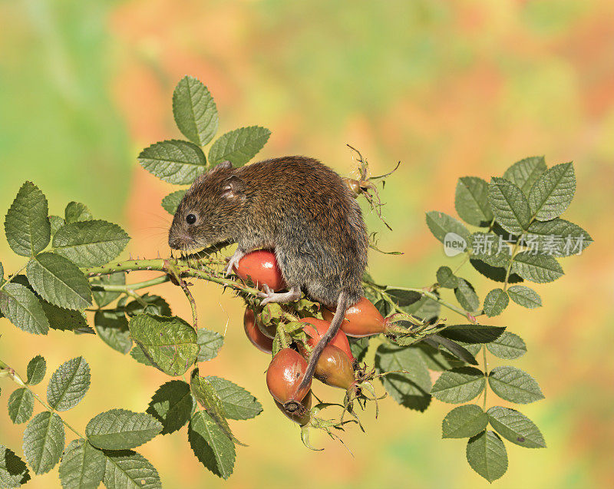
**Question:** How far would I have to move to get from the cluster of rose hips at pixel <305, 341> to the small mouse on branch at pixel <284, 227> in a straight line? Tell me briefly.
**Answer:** 7.0cm

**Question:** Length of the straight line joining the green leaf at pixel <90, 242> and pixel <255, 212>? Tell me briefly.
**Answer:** Straight line: 8.5cm.

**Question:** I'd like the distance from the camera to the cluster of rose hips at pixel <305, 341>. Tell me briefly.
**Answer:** Depth: 28.7cm.

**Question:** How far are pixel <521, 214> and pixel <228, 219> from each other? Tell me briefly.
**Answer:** Roughly 12.9cm in a straight line.

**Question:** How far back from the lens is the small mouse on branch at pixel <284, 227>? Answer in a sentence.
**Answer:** That's 34.3cm.

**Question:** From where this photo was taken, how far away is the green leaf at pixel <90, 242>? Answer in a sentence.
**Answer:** The green leaf at pixel <90, 242> sits about 29.9cm away.

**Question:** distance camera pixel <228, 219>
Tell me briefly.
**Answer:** Approximately 36.9cm.

